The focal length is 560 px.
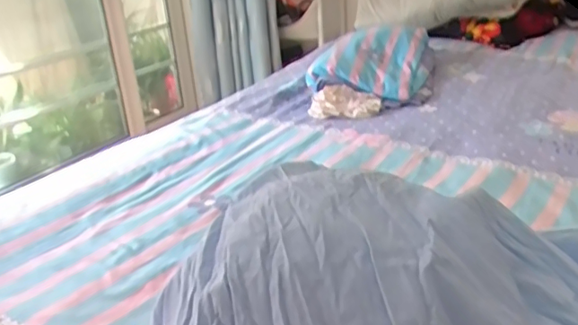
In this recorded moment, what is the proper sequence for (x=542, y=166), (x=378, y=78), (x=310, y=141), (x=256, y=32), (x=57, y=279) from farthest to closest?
(x=256, y=32) > (x=378, y=78) > (x=310, y=141) > (x=542, y=166) > (x=57, y=279)

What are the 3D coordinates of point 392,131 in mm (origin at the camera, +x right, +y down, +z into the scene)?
(197, -59, 1067)

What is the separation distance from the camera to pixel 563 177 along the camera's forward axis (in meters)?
0.860

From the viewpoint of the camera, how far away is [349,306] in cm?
35.3

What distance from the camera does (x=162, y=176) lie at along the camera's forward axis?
0.987m

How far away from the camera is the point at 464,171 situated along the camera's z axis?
90.8 centimetres

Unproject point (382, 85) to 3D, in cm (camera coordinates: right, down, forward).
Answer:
(20.5, -16.8, 122.6)

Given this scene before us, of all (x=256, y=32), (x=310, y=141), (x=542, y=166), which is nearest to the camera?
(x=542, y=166)

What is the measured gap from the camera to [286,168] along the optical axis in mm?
492

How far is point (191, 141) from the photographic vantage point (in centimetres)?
108.4

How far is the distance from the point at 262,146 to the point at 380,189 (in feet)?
2.110

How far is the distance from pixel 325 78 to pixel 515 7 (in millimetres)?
613

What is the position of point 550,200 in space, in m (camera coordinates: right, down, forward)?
(0.373, 0.054, 0.799)

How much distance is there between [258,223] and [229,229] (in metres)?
0.032

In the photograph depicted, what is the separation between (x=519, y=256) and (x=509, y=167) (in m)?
0.545

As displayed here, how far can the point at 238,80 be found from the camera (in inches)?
89.67

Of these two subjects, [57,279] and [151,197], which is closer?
[57,279]

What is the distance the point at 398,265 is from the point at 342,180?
0.102 meters

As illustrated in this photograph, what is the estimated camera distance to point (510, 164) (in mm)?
909

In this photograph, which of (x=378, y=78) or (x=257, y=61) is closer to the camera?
(x=378, y=78)

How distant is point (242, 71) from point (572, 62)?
49.04 inches

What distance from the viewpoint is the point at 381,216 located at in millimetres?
395
